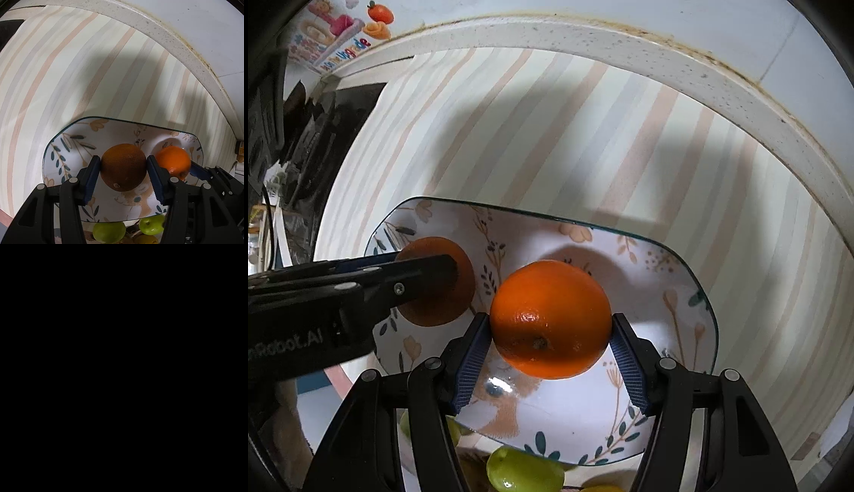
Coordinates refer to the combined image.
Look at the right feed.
[INFO] the bright orange located at (550, 319) breadth: 55 millimeters
